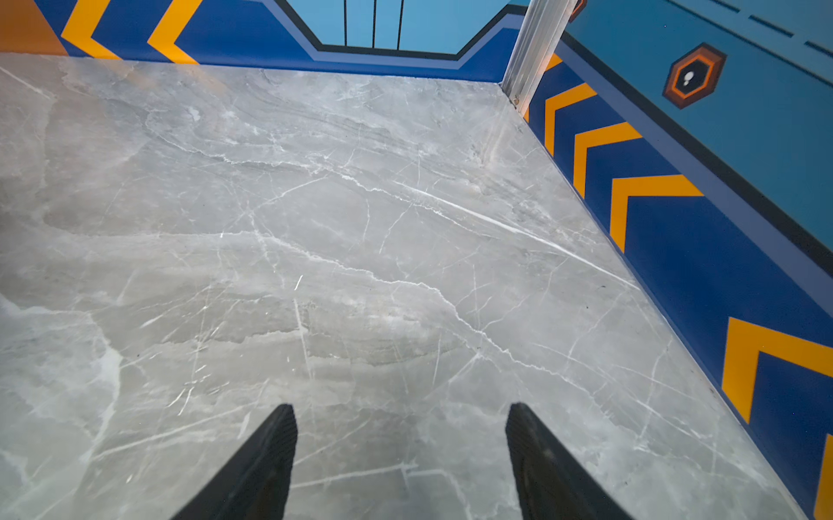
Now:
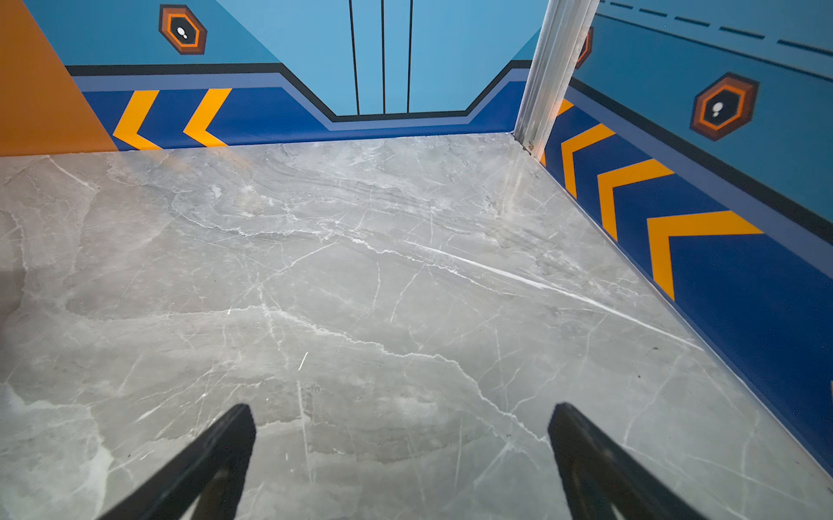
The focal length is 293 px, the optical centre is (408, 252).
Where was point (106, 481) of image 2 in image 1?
[119, 375]
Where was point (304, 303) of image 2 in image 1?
[296, 232]
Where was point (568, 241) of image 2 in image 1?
[542, 193]
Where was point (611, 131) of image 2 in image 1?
[593, 92]
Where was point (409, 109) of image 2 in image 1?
[399, 46]
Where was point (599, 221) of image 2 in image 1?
[570, 178]
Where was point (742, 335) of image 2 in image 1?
[671, 282]
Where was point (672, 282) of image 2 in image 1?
[625, 235]
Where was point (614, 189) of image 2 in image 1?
[588, 149]
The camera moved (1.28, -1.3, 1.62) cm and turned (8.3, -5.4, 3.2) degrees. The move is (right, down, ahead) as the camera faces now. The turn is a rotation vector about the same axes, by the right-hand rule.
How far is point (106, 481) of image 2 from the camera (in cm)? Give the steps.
In image 1: (119, 375)
Lens distortion: small, but non-square pixels can throw off triangulation
Depth ≈ 14.5 cm
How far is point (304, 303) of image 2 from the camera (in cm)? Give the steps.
In image 1: (296, 232)
Lens distortion: small
Corrected for the turn = (296, 232) rotated by (-8.3, 5.4, -3.2) degrees = (327, 280)
Disparity in x = 327 - 304 = 23 px
Pixels from centre = 327 - 408 = -81 px
Depth = (focal length × move right - pixels from centre × move ahead) / disparity = (293 × 1.28 - (-81) × 1.62) / 23 = (375.04 - (-131.22)) / 23 = 506.26 / 23 = 22.0 cm
